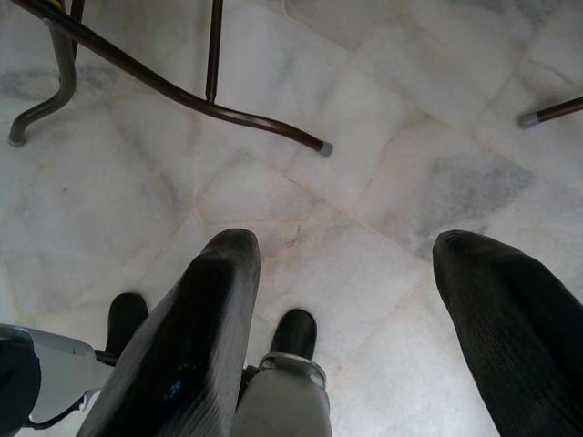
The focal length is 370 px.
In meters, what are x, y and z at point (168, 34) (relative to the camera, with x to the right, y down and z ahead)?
(-0.265, -0.392, 0.783)

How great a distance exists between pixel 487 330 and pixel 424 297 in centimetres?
60.3

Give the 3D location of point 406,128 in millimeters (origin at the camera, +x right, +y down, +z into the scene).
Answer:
(220, -167, 698)

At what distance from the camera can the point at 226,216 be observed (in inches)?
26.93

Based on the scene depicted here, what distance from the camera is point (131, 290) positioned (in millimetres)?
668

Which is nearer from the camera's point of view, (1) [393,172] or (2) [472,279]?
(2) [472,279]

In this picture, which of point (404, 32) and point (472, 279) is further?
point (404, 32)

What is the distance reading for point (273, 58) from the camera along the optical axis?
0.744m

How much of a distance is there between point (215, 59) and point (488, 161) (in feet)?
1.710

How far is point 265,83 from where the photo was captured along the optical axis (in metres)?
0.734

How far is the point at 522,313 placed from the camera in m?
0.063

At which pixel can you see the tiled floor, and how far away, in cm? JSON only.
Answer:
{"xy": [364, 119], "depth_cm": 70.7}

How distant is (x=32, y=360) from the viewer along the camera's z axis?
1.090 ft

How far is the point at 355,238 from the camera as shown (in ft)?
2.168

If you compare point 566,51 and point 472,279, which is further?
point 566,51

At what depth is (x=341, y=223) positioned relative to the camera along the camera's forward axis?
668 millimetres

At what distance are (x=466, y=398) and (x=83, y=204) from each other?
2.530ft

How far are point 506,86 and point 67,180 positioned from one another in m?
0.878
